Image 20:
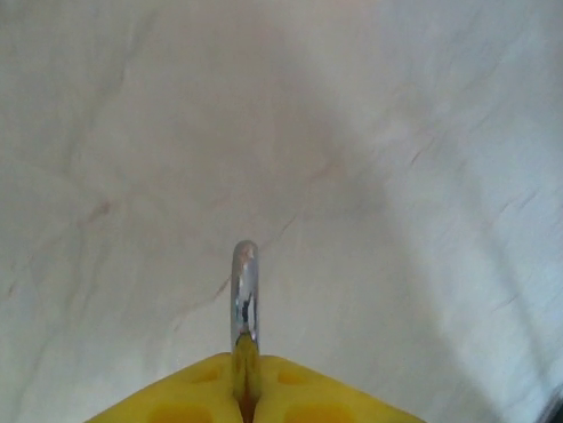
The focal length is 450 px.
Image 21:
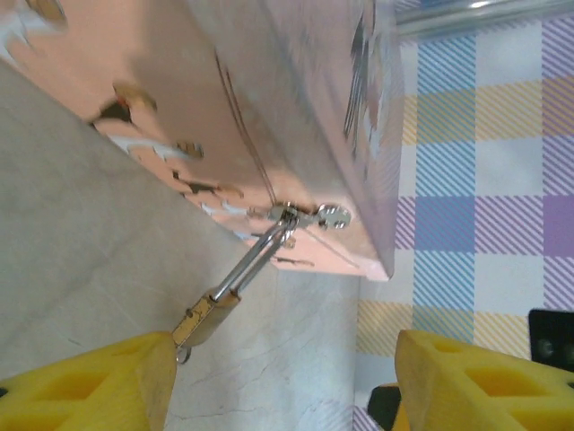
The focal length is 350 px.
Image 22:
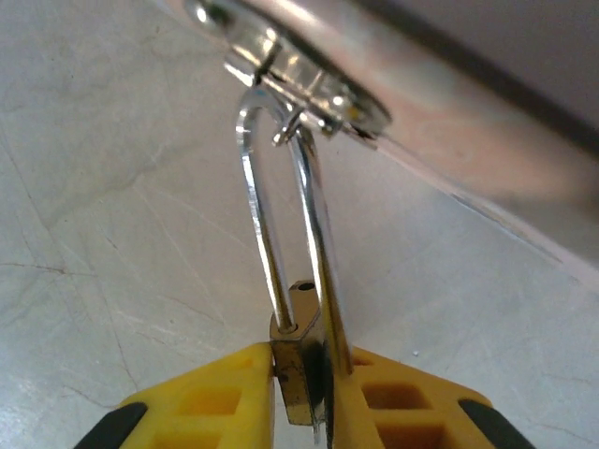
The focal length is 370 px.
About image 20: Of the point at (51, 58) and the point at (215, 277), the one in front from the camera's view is the point at (51, 58).
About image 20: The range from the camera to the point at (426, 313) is 10.4 in.
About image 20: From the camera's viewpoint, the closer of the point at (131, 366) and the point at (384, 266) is the point at (131, 366).
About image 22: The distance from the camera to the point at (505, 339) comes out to 4.3 in.
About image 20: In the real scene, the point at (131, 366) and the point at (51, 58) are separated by 3.9 in, point to point.
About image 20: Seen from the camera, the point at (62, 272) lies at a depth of 5.1 in.
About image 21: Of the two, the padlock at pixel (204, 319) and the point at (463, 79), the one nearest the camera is the padlock at pixel (204, 319).
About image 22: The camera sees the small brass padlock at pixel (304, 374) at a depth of 3.3 in.
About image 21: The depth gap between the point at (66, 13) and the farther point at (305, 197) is 2.4 in.
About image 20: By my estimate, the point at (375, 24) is 9.0 in from the camera.
